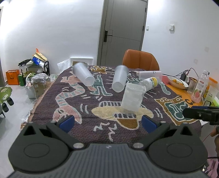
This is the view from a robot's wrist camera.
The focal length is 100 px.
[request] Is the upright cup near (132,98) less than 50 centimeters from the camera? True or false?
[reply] true
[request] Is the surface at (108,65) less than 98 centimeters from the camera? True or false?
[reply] false
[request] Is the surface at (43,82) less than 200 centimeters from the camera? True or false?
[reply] true
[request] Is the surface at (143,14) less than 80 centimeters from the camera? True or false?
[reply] false
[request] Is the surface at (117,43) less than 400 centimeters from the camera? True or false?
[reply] true
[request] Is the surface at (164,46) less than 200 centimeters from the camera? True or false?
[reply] true
